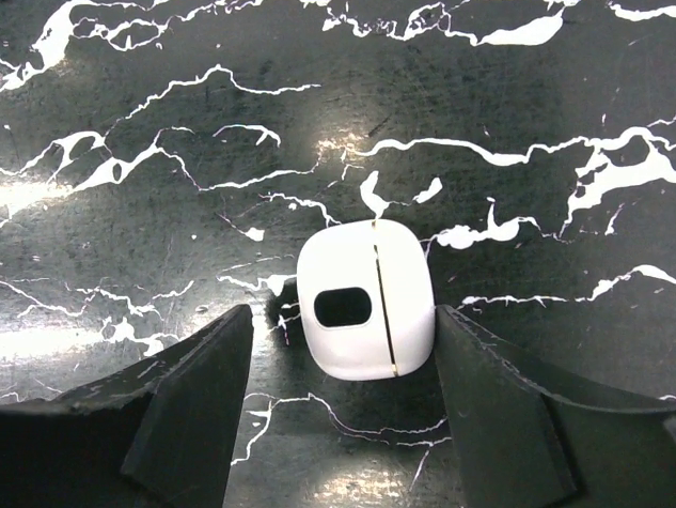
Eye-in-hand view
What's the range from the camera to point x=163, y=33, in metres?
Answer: Roughly 0.169 metres from the viewpoint.
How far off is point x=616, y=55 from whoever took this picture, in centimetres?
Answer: Looks like 14.0 centimetres.
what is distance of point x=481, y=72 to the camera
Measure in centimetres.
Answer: Depth: 14.8 centimetres.
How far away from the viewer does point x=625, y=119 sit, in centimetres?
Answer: That's 14.0 centimetres.
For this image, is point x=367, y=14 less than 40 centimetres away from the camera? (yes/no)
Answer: yes
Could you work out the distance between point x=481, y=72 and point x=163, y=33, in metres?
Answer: I'd say 0.126 metres.
